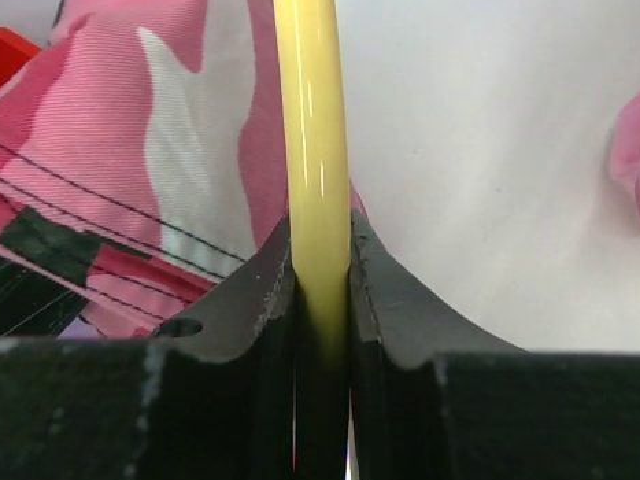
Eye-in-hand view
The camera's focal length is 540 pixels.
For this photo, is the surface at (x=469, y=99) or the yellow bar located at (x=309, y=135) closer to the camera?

The yellow bar located at (x=309, y=135).

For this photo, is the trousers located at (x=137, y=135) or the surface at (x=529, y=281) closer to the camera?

The trousers located at (x=137, y=135).

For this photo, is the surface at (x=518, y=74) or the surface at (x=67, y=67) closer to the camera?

The surface at (x=67, y=67).

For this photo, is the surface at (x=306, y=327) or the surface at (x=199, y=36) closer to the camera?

The surface at (x=306, y=327).

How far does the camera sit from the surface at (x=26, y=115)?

12.6 cm.

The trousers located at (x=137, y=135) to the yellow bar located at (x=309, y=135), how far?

5.2 cm.

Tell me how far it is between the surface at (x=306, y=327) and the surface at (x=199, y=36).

8.9 cm.

